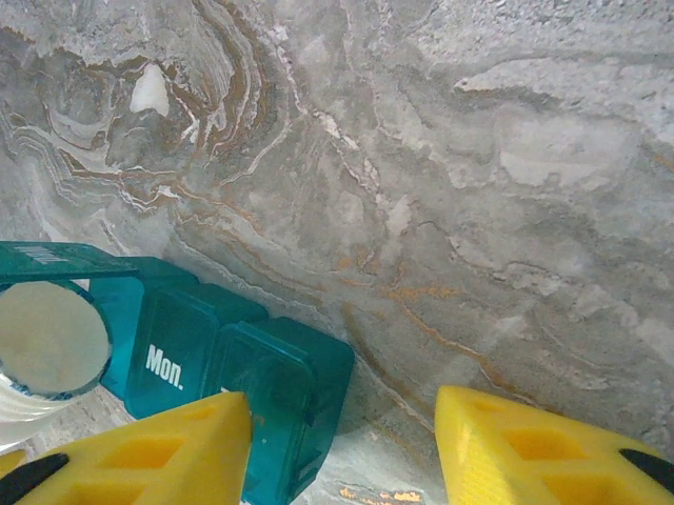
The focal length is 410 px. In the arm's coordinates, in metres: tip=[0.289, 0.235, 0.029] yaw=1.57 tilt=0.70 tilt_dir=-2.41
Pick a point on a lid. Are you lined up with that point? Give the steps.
Lid: at (24, 260)
Where the gripper would land if lowered vertically: (369, 392)
Offset right in the picture: about -0.070 m
Offset up in the picture: about 0.036 m
Picture right, in the arm's axes = (cos(yaw), sin(yaw)) = (cos(1.57), sin(1.57)) = (0.001, 1.000)
Picture up, in the arm's axes = (-sin(yaw), cos(yaw)) = (-1.000, 0.001)
Move = offset right * picture right + offset up * picture up = -0.070 * (0.001, 1.000) + 0.036 * (-1.000, 0.001) = (-0.036, -0.070) m
Target = tip + move = (0.289, 0.235) + (-0.036, -0.070) = (0.253, 0.165) m
Length of the move = sqrt((-0.036)^2 + (-0.070)^2) = 0.079 m
Lined up (within 0.02 m)? 0.079 >= 0.02, so no
